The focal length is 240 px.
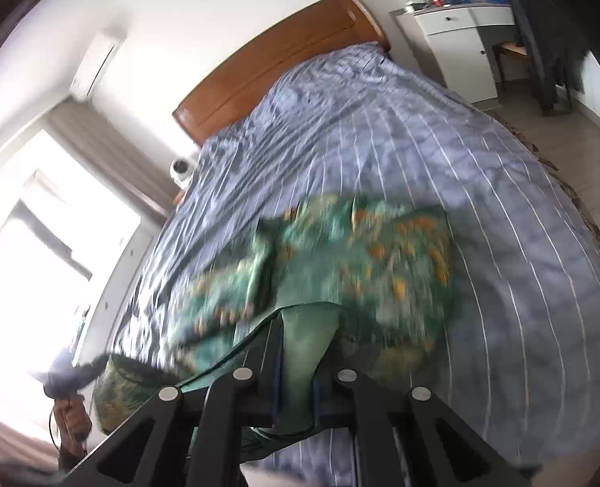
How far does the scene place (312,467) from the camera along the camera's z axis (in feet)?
0.597

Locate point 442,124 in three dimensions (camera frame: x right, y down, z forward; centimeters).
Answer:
(30.8, -26.4, 41.3)

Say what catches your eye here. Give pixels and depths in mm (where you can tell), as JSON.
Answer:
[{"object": "white cabinet", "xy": [460, 41]}, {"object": "curtained window", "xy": [42, 246]}, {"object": "wooden headboard", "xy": [274, 65], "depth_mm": 1402}, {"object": "garment", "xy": [357, 274]}]

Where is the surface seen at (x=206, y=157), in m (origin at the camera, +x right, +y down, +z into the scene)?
(-0.660, -0.630, 1.578)

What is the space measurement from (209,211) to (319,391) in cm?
96.1

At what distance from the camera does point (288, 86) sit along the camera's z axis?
126.0cm

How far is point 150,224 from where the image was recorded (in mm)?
2273

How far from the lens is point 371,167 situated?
0.472 m

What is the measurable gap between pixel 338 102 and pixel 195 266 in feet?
2.907

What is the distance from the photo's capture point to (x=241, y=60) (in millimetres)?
1398

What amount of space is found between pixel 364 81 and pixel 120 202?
2429 millimetres

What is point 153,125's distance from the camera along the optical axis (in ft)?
6.270

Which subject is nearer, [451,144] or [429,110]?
[451,144]

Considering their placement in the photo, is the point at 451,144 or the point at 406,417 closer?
the point at 406,417

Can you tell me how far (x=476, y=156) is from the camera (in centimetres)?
31.6

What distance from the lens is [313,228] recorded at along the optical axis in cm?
43.0

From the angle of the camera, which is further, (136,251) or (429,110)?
(136,251)

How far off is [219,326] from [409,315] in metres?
0.327
